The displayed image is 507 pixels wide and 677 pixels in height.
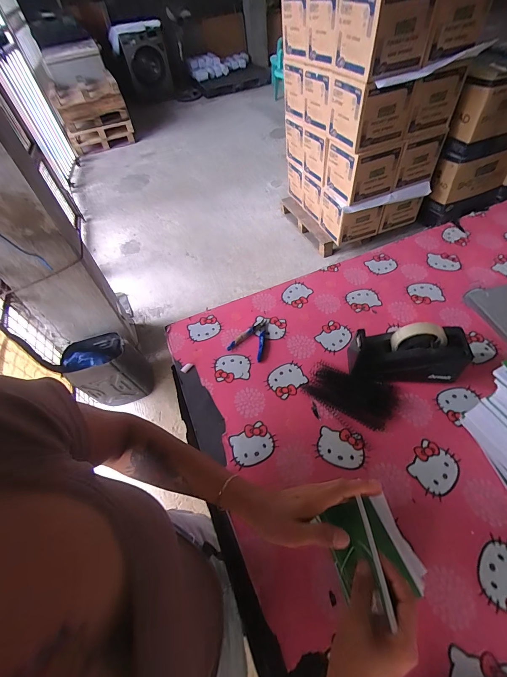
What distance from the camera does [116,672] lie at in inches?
7.78

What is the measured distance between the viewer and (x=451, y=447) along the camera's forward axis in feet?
1.805

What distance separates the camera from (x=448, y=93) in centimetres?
177.7

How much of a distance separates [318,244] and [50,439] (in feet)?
7.844

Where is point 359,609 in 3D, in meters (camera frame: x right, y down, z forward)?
(0.113, 0.288, 0.325)

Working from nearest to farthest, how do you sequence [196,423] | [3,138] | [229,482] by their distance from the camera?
1. [229,482]
2. [196,423]
3. [3,138]

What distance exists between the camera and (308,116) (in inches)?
83.04

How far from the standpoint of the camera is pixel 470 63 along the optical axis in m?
1.747

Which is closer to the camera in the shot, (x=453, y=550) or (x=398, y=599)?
(x=398, y=599)

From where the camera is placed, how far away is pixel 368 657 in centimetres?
30.2

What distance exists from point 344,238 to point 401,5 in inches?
45.79

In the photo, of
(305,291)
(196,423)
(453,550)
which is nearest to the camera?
(453,550)

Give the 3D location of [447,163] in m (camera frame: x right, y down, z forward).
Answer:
(1.348, -1.214, 2.128)

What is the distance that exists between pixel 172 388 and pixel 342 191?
5.530 ft

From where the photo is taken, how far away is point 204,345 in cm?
75.2

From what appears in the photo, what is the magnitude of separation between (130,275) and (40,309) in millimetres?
1198

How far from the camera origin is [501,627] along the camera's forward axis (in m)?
0.407

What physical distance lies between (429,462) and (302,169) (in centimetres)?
242.8

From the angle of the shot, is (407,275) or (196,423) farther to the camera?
(407,275)

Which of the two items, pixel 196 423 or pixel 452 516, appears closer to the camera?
pixel 452 516

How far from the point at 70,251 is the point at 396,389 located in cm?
136.8

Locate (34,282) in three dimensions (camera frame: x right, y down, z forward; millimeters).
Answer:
(-941, -242, 1316)

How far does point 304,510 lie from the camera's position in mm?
362
